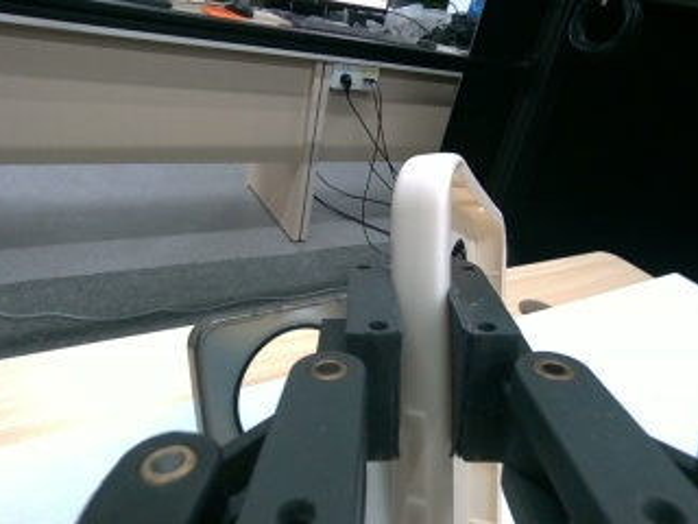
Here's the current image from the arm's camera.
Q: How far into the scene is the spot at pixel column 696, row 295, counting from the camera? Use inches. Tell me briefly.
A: The camera sees the spot at pixel column 696, row 295 at a depth of 21.4 in.
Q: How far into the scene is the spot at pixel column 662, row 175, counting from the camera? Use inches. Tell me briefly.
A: The camera sees the spot at pixel column 662, row 175 at a depth of 43.5 in.
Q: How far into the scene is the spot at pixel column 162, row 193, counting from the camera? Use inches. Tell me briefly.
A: The camera sees the spot at pixel column 162, row 193 at a depth of 80.2 in.
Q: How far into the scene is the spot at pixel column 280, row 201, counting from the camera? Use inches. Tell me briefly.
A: The camera sees the spot at pixel column 280, row 201 at a depth of 74.3 in.
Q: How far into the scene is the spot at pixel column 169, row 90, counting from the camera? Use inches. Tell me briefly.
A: The camera sees the spot at pixel column 169, row 90 at a depth of 54.6 in.
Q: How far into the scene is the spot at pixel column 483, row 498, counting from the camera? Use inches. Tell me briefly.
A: The camera sees the spot at pixel column 483, row 498 at a depth of 4.7 in.
